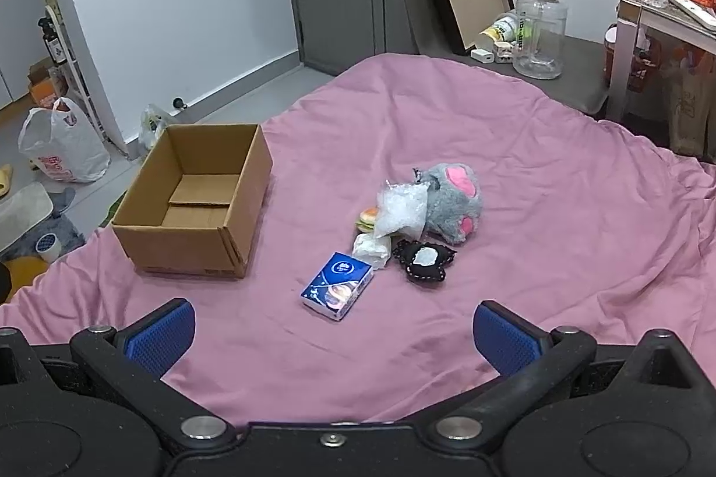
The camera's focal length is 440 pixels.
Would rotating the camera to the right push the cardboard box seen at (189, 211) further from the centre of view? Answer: yes
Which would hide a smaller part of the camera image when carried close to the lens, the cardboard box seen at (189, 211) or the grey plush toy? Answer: the grey plush toy
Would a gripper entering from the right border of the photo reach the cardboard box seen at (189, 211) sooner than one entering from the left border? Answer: no
